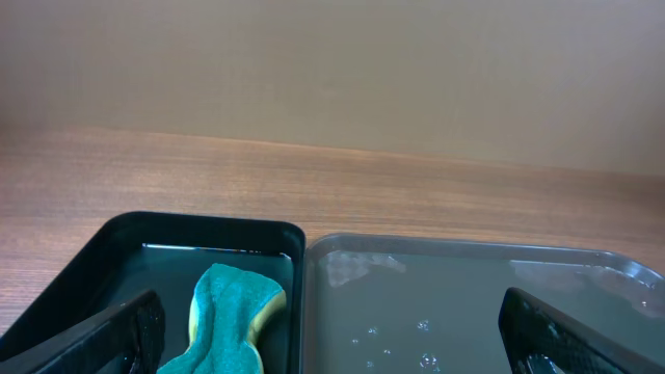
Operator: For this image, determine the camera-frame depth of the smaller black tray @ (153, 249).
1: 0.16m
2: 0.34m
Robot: 2
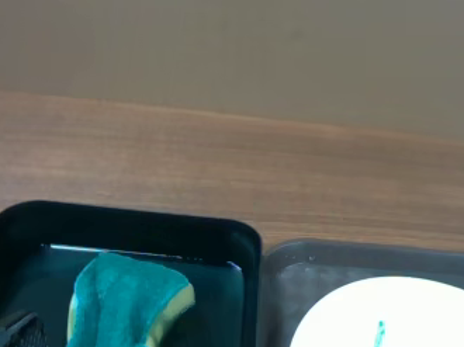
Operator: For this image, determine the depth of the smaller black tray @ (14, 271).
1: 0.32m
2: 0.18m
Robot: 1
